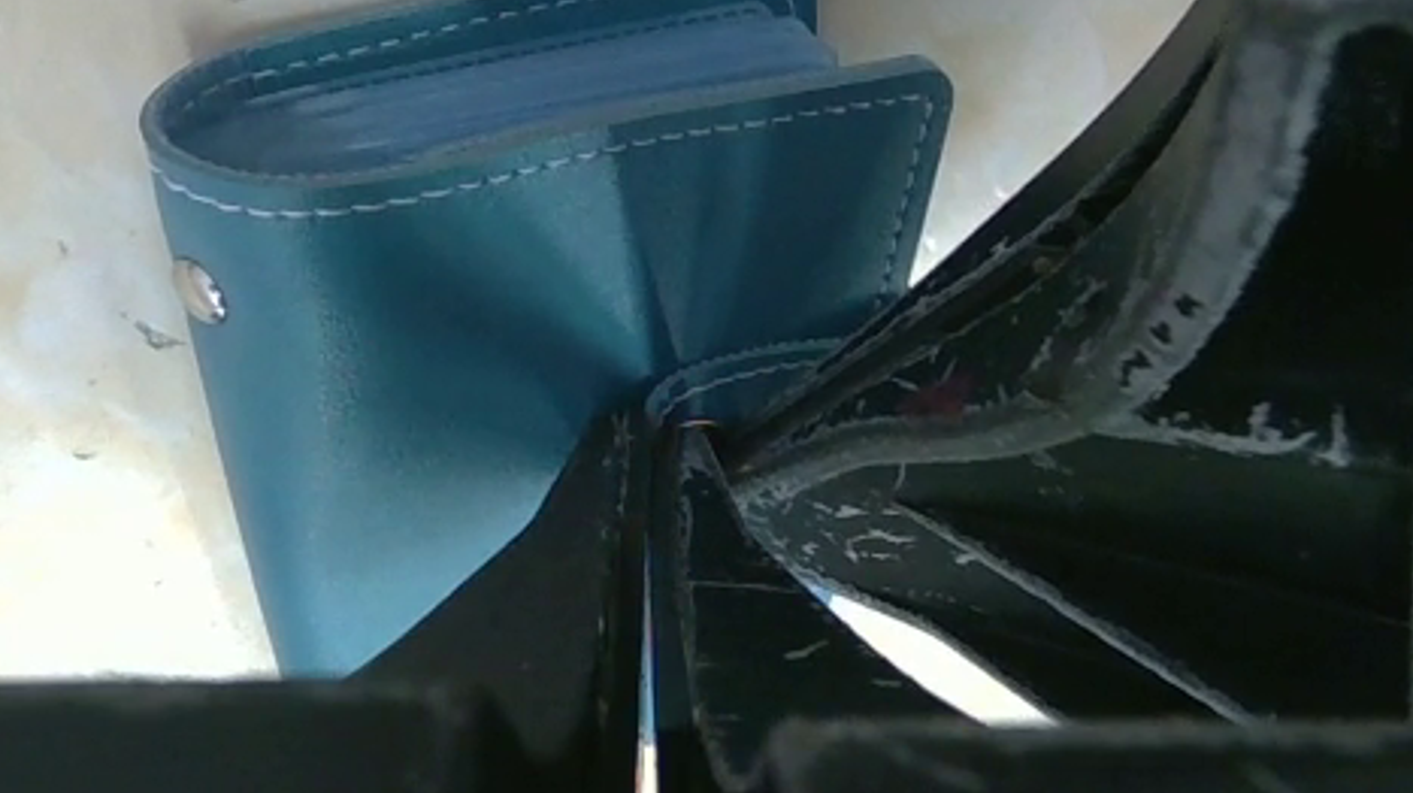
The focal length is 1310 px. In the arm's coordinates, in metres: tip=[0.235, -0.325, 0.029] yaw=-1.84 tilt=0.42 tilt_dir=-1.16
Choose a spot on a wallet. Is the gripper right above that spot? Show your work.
Wallet: at (540, 198)
Spot straight below the gripper: (595, 363)
Gap right in the picture ≈ -0.011 m
Gap up in the picture ≈ 0.039 m
Picture right, in the arm's axes = (cos(yaw), sin(yaw)) = (cos(-1.84), sin(-1.84)) = (-0.266, -0.964)
Picture up, in the arm's axes = (-sin(yaw), cos(yaw)) = (0.964, -0.266)
Move = gap right × picture right + gap up × picture up = -0.011 × (-0.266, -0.964) + 0.039 × (0.964, -0.266) = (0.041, 0.000) m
New position = tip + move = (0.235, -0.325) + (0.041, 0.000) = (0.276, -0.325) m
Distance to move = √(0.041² + 0.000²) = 0.041 m
Lined up (within 0.02 m)? 0.041 ≥ 0.02, so no
